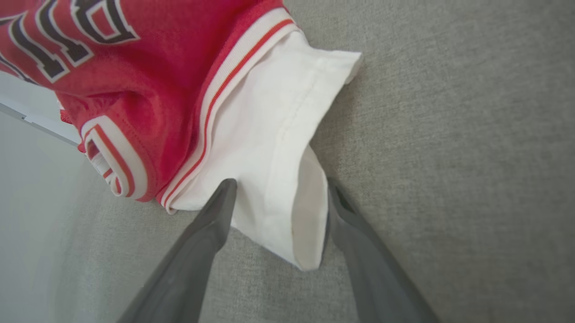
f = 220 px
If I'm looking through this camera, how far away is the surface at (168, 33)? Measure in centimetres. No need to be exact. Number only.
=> 12
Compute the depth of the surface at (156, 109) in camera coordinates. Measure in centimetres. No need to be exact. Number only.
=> 13
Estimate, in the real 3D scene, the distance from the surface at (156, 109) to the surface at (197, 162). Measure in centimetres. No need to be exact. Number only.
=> 4
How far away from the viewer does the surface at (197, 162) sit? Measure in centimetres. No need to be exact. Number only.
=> 15
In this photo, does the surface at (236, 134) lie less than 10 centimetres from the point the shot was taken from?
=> No.
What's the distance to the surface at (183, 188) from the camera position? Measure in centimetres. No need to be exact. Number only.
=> 15
